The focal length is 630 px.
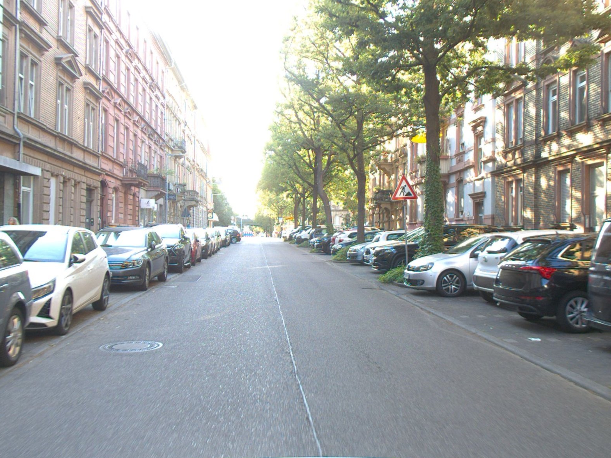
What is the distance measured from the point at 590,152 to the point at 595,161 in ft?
1.16

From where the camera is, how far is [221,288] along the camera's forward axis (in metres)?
15.8

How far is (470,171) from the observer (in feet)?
115

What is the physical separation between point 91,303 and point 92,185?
20.7 metres

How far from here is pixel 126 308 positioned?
11.8m

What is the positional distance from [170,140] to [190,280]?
41.0 metres

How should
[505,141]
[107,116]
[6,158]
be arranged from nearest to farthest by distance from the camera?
1. [6,158]
2. [505,141]
3. [107,116]

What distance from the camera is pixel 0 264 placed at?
6.73 m

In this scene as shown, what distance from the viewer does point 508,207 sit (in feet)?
99.2

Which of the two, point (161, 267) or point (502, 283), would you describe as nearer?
point (502, 283)

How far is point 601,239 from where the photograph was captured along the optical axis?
839cm

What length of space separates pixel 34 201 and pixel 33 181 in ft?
2.29

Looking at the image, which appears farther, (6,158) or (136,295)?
(6,158)

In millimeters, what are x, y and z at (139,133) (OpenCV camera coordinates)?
(-11237, -6191, 42476)

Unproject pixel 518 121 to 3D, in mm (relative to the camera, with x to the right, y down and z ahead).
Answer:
(9676, -4698, 28788)

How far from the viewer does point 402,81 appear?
2053 cm

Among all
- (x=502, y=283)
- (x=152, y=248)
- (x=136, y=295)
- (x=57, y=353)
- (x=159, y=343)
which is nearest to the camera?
(x=57, y=353)

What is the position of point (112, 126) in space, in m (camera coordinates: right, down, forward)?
(-10.62, -5.41, 34.53)

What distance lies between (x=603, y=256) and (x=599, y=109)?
16.0 meters

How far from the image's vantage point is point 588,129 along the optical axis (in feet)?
75.4

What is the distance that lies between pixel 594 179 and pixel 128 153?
2693 centimetres

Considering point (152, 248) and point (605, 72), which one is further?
point (605, 72)

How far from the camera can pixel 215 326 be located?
9663 mm
